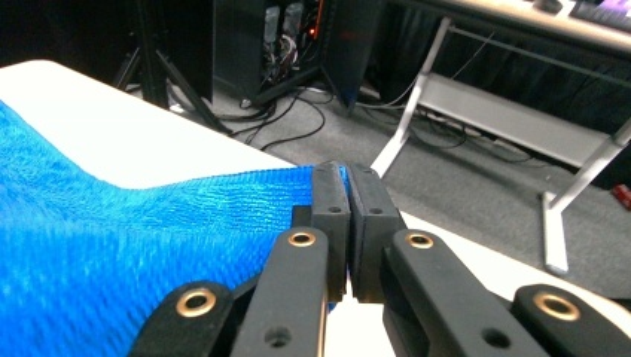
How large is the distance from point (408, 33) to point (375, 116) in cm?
45.0

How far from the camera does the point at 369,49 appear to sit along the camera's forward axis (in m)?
1.31

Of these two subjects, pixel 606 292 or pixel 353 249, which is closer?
pixel 353 249

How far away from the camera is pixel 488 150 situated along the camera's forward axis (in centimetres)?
170.4

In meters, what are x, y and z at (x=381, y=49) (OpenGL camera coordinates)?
(0.364, 0.701, -1.760)

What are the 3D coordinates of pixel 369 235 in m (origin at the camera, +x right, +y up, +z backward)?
(0.013, -0.014, -0.079)

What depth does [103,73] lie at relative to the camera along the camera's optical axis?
122.2 centimetres

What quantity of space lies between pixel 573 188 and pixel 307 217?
1555mm

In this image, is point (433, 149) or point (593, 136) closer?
point (593, 136)

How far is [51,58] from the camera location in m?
1.09

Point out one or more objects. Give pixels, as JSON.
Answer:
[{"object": "cloth", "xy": [140, 246]}]

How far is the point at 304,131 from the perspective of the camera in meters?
1.58

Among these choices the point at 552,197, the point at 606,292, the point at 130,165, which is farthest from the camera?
the point at 552,197

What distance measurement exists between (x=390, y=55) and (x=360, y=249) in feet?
6.04

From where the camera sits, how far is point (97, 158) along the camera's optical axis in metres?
0.34

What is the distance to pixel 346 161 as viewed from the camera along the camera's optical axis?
145.2cm

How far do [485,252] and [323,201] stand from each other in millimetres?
304

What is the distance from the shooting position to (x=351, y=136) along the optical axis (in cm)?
161.5
